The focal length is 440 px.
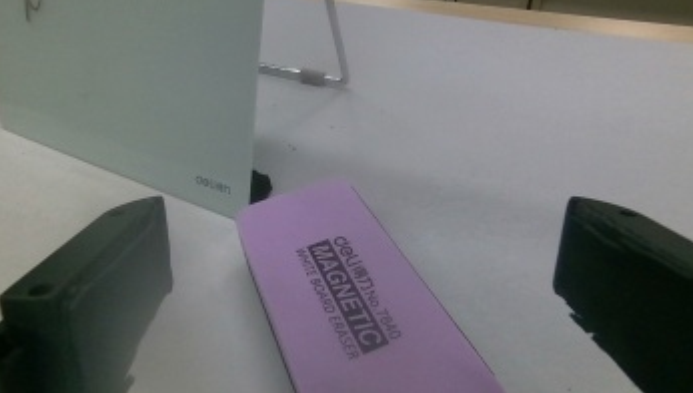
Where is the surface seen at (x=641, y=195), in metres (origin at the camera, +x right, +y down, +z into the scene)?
(0.141, -0.001, 0.216)

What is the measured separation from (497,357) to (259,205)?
0.344 ft

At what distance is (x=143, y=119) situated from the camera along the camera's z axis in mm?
220

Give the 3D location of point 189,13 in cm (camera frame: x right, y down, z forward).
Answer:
(-7.0, -8.2, 18.8)

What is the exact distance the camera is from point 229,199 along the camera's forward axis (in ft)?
0.684

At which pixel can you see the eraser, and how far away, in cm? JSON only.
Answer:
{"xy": [365, 315], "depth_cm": 13.8}

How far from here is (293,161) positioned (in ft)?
0.803

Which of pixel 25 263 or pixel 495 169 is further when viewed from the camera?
pixel 495 169

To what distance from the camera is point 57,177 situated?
240 mm

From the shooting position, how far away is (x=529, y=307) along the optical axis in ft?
0.561

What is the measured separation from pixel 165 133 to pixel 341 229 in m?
0.112

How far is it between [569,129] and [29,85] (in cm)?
32.8

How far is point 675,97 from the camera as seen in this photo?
284 mm

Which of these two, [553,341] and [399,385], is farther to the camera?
[553,341]

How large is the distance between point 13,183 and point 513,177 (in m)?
0.277

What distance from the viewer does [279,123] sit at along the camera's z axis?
274 millimetres

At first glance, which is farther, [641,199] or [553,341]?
[641,199]

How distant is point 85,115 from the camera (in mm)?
239
